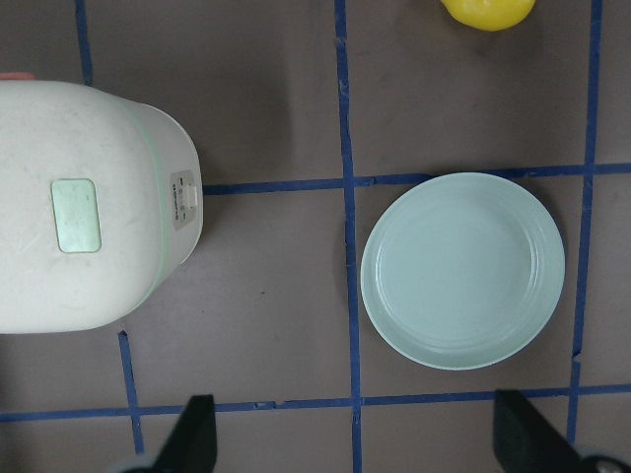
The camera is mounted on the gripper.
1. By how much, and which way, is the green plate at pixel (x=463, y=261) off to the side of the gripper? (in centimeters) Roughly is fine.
It's 14 cm right.
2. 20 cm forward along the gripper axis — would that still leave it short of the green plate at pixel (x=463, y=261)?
yes
